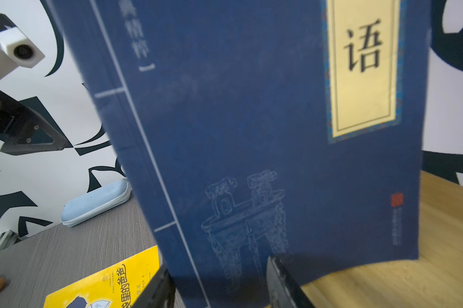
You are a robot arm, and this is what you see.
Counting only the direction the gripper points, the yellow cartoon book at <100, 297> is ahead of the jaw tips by 123 mm.
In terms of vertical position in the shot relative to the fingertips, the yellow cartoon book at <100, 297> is further down.
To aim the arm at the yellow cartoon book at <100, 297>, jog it 213 mm left and 252 mm down.
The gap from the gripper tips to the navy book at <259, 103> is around 78 mm.
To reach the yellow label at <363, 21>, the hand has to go right.
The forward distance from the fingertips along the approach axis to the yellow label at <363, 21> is 24 mm.
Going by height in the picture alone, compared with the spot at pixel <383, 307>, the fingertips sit higher.
